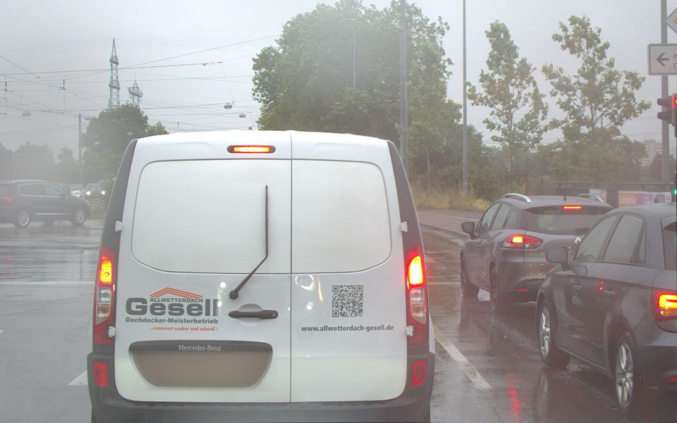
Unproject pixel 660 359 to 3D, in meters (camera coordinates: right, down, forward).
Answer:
(1.97, 0.92, 7.34)

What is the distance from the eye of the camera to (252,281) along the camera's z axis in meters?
5.76

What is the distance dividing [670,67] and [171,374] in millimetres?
18939

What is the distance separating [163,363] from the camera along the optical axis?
18.9 feet

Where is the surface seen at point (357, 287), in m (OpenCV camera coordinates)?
(0.10, 0.38, 5.79)

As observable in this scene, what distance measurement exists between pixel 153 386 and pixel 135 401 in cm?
16

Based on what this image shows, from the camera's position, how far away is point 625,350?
25.6ft

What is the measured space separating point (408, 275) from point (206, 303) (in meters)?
0.98

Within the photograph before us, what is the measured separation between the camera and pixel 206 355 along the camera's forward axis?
578 centimetres

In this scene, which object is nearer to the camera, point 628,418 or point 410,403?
point 410,403

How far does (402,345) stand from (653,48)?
18.5 m

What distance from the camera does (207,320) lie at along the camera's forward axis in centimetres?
573

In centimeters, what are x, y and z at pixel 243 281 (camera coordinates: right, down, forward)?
(-44, 35, 576)

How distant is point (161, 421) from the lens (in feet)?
18.6

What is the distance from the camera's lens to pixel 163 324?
5.78 m

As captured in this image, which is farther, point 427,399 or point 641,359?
point 641,359

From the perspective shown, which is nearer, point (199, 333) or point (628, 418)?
point (199, 333)

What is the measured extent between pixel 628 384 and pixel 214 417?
294 cm

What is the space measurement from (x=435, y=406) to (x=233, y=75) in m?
1.85

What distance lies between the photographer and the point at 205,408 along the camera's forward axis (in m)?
5.72

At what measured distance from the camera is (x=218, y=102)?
577 cm
